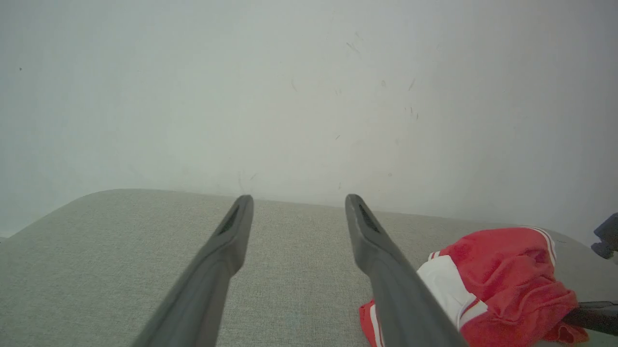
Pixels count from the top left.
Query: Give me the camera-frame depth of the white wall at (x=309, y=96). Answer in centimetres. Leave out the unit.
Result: 54.0
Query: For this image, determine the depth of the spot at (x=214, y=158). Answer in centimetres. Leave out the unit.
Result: 59.8
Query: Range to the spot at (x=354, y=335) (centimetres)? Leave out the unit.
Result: 23.0
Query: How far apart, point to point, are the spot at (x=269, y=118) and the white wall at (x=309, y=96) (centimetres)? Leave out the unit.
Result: 10.6
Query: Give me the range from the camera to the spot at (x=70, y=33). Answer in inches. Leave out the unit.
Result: 18.9
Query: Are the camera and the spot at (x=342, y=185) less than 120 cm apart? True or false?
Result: True.
